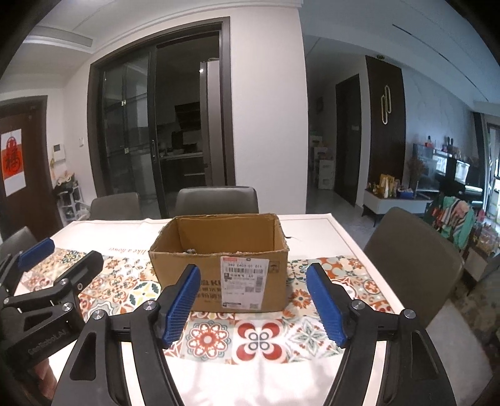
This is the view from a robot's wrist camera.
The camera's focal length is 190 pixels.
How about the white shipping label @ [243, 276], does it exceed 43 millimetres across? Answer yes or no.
Yes
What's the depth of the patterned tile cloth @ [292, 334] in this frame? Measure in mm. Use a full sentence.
Measured from the camera, the patterned tile cloth @ [292, 334] is 289 millimetres away.
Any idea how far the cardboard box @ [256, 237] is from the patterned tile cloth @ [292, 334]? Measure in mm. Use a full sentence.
The real-world distance between the cardboard box @ [256, 237] and the patterned tile cloth @ [292, 334] is approximately 224 millimetres.
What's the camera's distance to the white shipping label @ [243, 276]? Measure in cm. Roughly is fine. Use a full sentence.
The white shipping label @ [243, 276] appears at a camera distance of 30 centimetres.
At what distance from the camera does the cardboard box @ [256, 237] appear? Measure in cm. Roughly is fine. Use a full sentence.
In this image, the depth of the cardboard box @ [256, 237] is roughly 43 centimetres.
